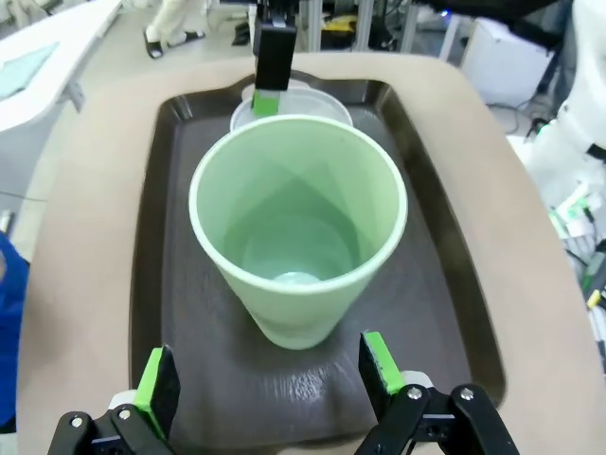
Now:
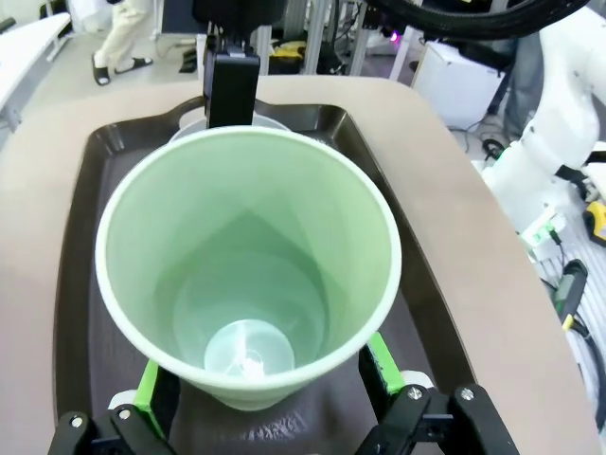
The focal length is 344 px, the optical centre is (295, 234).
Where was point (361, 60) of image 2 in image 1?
[411, 35]
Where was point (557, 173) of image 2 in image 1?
[588, 152]
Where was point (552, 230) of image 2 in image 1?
[586, 208]
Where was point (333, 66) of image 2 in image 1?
[385, 40]
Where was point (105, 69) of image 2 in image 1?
[158, 43]
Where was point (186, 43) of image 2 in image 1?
[237, 16]
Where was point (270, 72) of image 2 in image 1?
[322, 46]
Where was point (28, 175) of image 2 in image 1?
[102, 141]
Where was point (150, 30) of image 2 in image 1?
[200, 4]
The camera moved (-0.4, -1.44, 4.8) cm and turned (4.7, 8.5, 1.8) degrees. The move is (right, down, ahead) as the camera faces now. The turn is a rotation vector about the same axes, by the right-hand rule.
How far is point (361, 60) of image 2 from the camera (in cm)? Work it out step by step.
In image 1: (411, 35)
Lens distortion: too large to triangulate
Estimated depth ≈ 177.7 cm
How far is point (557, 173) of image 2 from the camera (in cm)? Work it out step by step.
In image 1: (588, 152)
Lens distortion: too large to triangulate
Estimated depth ≈ 40.4 cm
